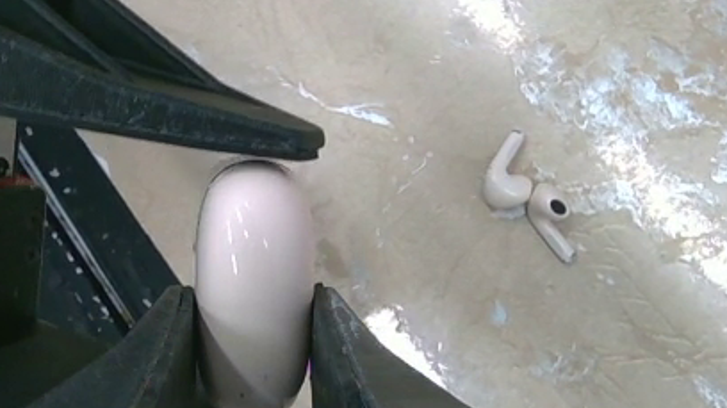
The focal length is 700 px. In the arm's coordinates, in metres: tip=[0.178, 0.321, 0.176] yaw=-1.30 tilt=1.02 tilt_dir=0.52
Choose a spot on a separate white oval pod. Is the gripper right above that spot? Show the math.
Separate white oval pod: pixel (253, 232)
Spot straight below the gripper: (400, 293)
Offset right in the picture ≈ 0.009 m (measured in the arm's xy plane; from this camera angle, the point appears left of the landing spot)
Offset up in the picture ≈ 0.013 m
Picture right, in the arm's axes = (cos(yaw), sin(yaw)) = (cos(-1.30), sin(-1.30)) = (0.267, -0.964)
Picture up, in the arm's axes = (-sin(yaw), cos(yaw)) = (0.964, 0.267)
Move = offset right × picture right + offset up × picture up = 0.009 × (0.267, -0.964) + 0.013 × (0.964, 0.267) = (0.015, -0.005) m
New position = tip + move = (0.178, 0.321) + (0.015, -0.005) = (0.193, 0.316) m
Length of the move = √(0.015² + (-0.005)²) = 0.016 m
Lined up (within 0.02 m)? 0.016 < 0.02, so yes
